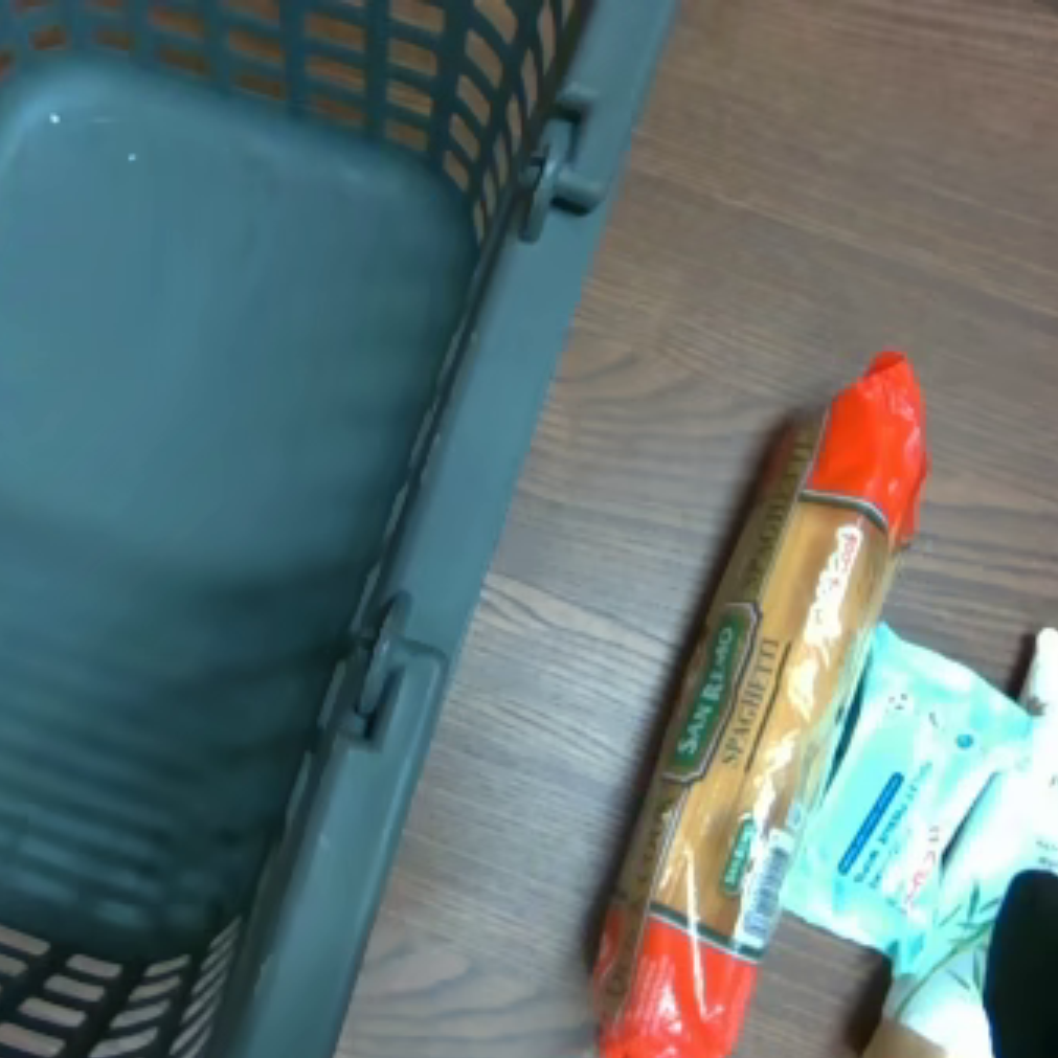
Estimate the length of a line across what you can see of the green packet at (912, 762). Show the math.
Real span ≈ 12.5 cm
Edges: (828, 931), (960, 667)
Span in pixels = √((960 - 828)² + (931 - 667)²) = 295 px
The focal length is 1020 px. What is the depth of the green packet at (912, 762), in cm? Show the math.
Depth = focal length · real span / span in pixels = 1020 · 12.5 / 295 = 43.2 cm
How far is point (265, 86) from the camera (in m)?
0.44
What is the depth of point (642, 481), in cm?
46.8
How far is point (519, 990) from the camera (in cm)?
43.2
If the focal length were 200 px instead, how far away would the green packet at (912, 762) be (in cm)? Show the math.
Depth = focal length · real span / span in pixels = 200 · 12.5 / 295 = 8.5 cm
